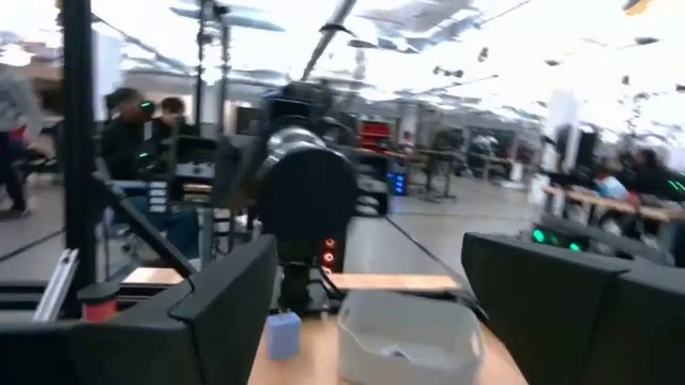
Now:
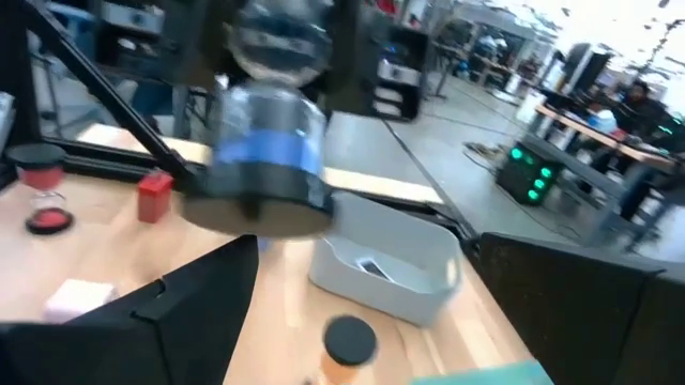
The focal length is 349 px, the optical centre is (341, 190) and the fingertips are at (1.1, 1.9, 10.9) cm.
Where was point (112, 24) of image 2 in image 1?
[180, 176]
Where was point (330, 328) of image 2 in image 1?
out of view
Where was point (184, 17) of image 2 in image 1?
[231, 168]
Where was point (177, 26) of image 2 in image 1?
[224, 174]
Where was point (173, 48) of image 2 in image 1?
[221, 187]
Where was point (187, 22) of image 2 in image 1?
[233, 172]
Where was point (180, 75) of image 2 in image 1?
[226, 203]
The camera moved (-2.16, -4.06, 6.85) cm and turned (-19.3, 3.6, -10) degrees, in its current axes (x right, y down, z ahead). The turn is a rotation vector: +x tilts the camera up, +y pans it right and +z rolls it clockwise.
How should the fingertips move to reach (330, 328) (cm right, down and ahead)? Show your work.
Match in image 1: out of view, so can't triangulate
Estimated depth ≈ 28.8 cm
Right of the camera = (x - centre x) · depth / focal length = (330 - 341) · 28.8 / 349 = -0.9 cm
Down from the camera = (y - centre y) · depth / focal length = (328 - 190) · 28.8 / 349 = 11.4 cm
From the fingertips = (right, down, depth) - fingertips = (-0.9, 11.4, 28.8) - (1.1, 1.9, 10.9) = (-2.0, 9.5, 17.9) cm
Between the fingers? no
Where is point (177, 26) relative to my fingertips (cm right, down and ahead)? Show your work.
Match in image 1: (224, 174)
Lens distortion: small, but the parallax is too slight for a reliable depth
Estimated depth ≈ 16.9 cm
Right of the camera ≈ -8.0 cm
Down from the camera ≈ -8.1 cm
From the fingertips = (right, down, depth) - fingertips = (-8.0, -8.1, 16.9) - (1.1, 1.9, 10.9) = (-9.1, -10.0, 6.0) cm
Between the fingers? no
